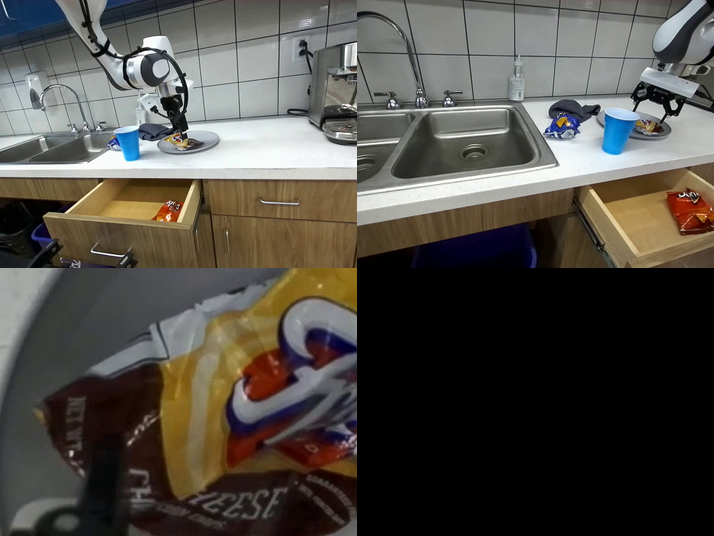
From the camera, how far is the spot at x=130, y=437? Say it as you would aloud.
eighteen centimetres
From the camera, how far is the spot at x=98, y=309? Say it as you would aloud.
twenty centimetres
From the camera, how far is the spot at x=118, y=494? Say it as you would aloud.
thirteen centimetres
